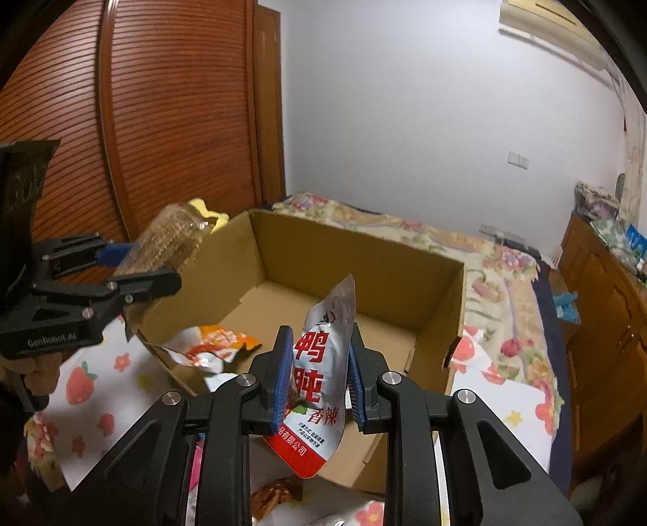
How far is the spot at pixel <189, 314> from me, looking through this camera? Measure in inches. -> Around 11.8 inches
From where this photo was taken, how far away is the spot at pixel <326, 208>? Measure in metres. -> Around 1.266 metres
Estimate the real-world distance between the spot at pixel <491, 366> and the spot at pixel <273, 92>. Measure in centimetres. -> Around 215.4 centimetres
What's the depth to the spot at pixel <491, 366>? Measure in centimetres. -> Around 43.5 centimetres
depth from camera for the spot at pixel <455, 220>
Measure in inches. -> Around 66.3 inches
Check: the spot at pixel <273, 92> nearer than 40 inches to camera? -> No
